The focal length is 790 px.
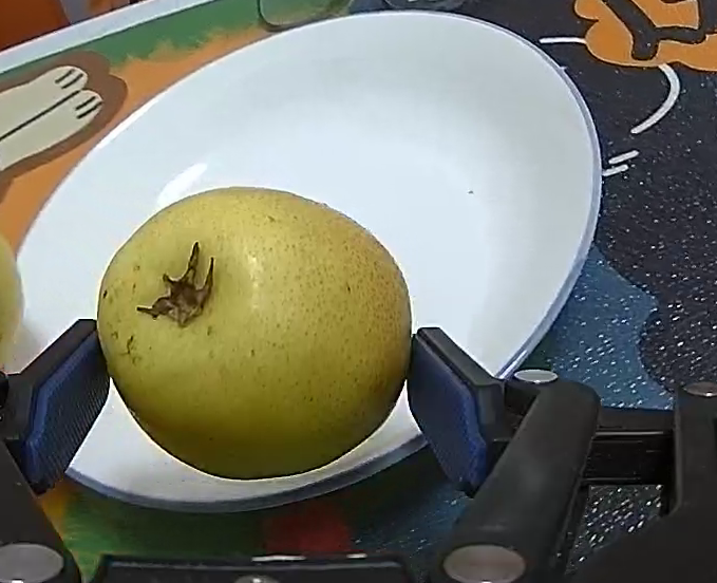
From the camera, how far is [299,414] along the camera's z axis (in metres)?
0.120

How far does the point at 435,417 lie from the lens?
0.407 feet

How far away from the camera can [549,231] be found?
0.709 ft

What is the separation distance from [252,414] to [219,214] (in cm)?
3.3

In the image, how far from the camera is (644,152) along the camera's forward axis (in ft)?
0.852

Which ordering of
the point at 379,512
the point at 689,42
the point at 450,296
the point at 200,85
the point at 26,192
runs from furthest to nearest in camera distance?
the point at 26,192, the point at 200,85, the point at 689,42, the point at 450,296, the point at 379,512

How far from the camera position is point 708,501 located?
0.071 meters

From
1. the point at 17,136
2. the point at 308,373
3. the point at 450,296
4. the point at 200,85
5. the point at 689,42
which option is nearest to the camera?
the point at 308,373

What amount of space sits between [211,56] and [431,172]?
0.188m

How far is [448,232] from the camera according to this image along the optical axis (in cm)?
25.9

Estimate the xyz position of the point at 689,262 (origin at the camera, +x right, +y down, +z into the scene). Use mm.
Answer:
(101, -5, 227)

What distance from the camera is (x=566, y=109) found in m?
0.229

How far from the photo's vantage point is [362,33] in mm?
295

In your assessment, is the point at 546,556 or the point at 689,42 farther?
the point at 689,42

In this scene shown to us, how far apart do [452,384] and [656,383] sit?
0.113m

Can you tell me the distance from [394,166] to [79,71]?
26.9 cm

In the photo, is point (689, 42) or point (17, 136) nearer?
point (689, 42)

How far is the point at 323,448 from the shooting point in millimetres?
126

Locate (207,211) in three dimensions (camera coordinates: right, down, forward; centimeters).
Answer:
(-2.5, -1.3, 12.6)

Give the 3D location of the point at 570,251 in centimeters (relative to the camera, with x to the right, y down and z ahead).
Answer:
(5.4, -0.9, 19.4)

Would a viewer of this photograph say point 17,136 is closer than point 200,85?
No

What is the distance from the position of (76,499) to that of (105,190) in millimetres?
123

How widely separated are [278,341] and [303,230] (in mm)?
20
